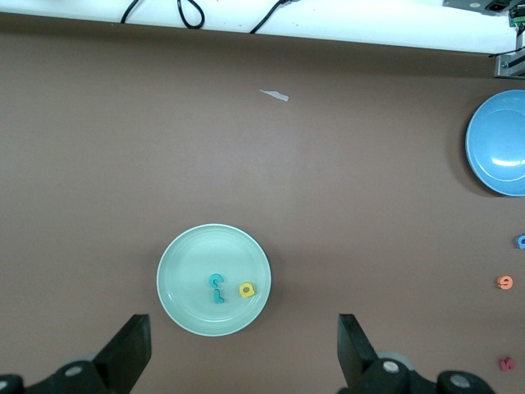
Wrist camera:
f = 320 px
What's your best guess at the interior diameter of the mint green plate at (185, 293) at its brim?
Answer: about 186 millimetres
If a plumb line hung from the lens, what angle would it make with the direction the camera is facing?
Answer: about 2°
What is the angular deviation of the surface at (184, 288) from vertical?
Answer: about 83°
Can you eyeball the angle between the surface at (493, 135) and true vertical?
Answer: about 88°
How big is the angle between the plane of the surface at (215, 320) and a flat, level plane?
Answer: about 28°
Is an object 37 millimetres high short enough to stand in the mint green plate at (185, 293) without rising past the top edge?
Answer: no
